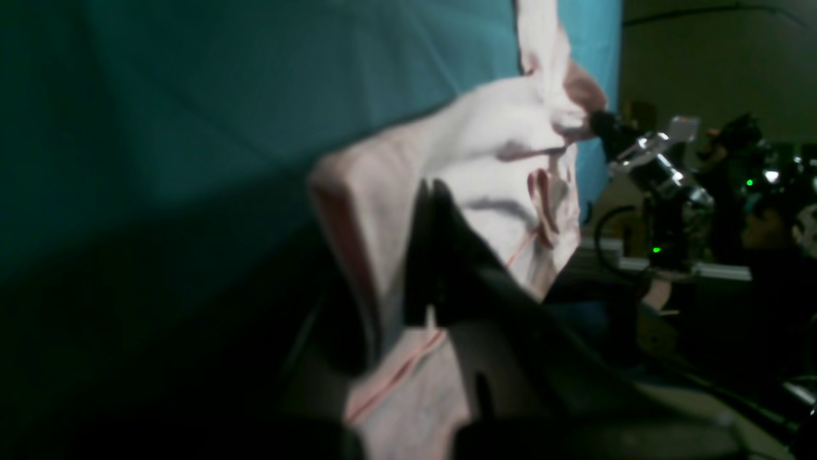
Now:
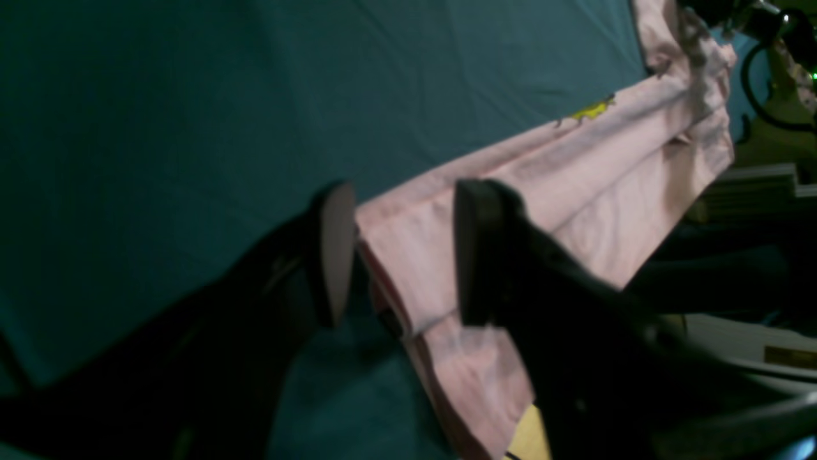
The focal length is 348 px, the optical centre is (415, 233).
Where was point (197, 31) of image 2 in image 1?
[64, 221]
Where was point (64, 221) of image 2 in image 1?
out of view
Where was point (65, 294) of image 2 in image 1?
out of view
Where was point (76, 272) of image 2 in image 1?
out of view
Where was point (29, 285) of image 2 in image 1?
out of view
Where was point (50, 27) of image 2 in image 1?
out of view
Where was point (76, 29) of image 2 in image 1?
out of view
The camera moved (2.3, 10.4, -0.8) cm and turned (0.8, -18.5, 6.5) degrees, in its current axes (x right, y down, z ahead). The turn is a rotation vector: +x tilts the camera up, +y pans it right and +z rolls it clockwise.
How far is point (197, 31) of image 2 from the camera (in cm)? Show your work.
Match in image 1: (64, 221)
Lens distortion: small
With the camera's turn undone = (64, 221) rotated by (-0.8, 18.5, -6.5) degrees = (240, 254)
Shift in y = 254 − 31 = 223 px
Pixels from centre = 254 − 233 = 21 px
Depth = (focal length × move down − pixels from centre × move ahead) ÷ shift = (348 × 10.4 − 21 × (-0.8)) ÷ 223 = (3619.2 − (-16.8)) ÷ 223 = 3636 ÷ 223 = 16.3 cm
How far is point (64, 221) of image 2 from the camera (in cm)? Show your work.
Match in image 1: out of view, so can't triangulate
Depth by eye ≈ 13.6 cm
